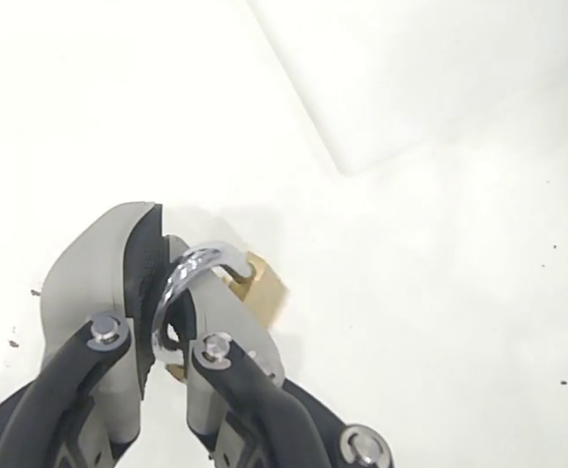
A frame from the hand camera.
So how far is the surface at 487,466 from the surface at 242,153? approx. 7.0 inches
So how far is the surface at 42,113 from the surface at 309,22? approx. 4.5 inches
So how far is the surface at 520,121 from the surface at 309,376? approx. 5.5 inches
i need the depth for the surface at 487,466 approx. 8.1 inches
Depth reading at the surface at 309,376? approx. 7.2 inches
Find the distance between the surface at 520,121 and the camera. approx. 7.9 inches
